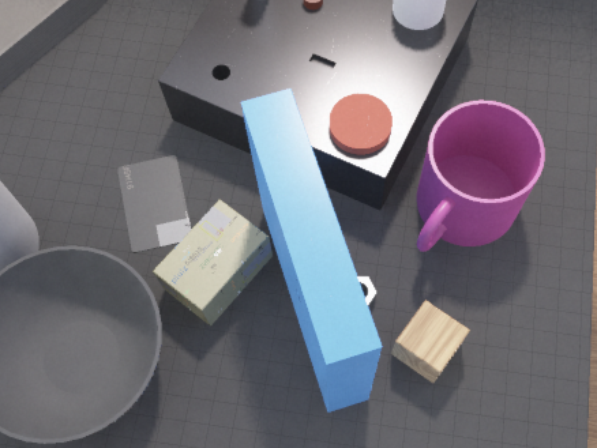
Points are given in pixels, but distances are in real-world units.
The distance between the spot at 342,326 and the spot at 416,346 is 0.14m.
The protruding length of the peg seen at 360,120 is 0.01m.
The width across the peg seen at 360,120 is 0.05m.
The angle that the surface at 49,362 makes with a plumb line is 89 degrees.
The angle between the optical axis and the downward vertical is 24 degrees.
